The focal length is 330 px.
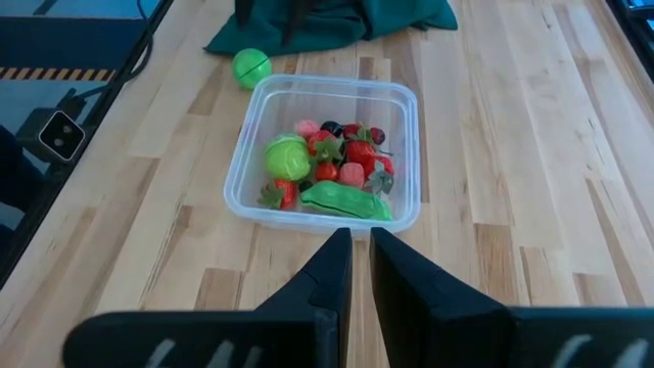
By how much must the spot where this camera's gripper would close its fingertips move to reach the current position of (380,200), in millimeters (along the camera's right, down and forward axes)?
(39, -4, 228)

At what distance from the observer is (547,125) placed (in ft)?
1.353

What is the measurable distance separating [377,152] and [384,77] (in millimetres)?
135

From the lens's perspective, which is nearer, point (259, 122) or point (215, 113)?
point (259, 122)

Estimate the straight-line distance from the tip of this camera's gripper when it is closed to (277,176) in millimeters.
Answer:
242

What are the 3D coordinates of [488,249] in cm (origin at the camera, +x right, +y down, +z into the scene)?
(15.6, 6.3, 32.9)

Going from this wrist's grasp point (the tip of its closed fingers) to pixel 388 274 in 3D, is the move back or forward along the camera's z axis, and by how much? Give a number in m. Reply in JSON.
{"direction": "back", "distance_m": 0.029}

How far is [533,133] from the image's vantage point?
0.405m

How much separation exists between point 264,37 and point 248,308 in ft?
1.218

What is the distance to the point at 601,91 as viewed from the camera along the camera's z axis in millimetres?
444

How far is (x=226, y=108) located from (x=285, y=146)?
132mm

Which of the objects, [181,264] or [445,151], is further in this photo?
[445,151]

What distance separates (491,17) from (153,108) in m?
0.520

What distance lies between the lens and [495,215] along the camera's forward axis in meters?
0.348

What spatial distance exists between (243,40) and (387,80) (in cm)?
21.5

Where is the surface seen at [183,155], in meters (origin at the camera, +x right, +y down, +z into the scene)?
(-0.172, -0.035, 0.383)

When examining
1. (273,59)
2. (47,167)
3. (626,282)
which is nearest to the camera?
(626,282)

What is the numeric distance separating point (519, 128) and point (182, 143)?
410 mm

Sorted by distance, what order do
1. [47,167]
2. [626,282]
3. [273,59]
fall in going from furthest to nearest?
1. [273,59]
2. [47,167]
3. [626,282]

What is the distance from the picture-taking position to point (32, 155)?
1.188 feet

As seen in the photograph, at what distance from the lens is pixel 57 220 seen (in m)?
0.343

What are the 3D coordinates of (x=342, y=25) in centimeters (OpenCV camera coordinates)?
(1.6, -23.3, 47.8)

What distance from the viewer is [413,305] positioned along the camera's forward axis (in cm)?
6.5

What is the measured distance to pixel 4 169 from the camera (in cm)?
34.9

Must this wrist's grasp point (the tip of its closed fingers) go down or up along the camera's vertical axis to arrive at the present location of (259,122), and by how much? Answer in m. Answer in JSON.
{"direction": "up", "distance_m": 0.090}

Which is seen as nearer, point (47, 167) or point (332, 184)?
point (332, 184)

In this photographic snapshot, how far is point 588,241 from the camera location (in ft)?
1.096
